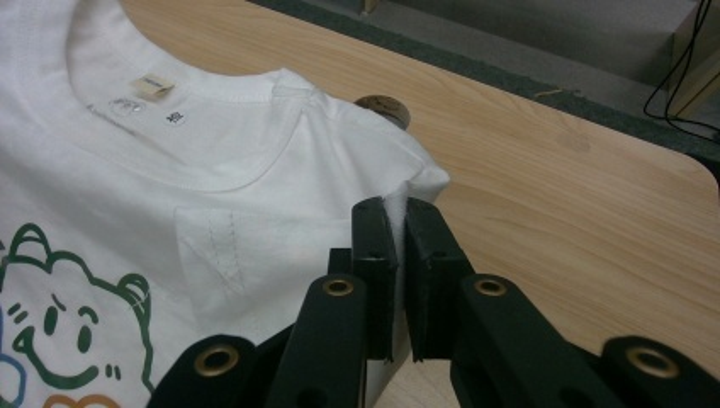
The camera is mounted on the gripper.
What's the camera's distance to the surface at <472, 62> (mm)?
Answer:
1328 millimeters.
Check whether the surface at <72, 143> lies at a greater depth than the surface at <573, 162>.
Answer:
No.
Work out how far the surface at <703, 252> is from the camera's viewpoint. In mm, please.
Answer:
237 millimeters.
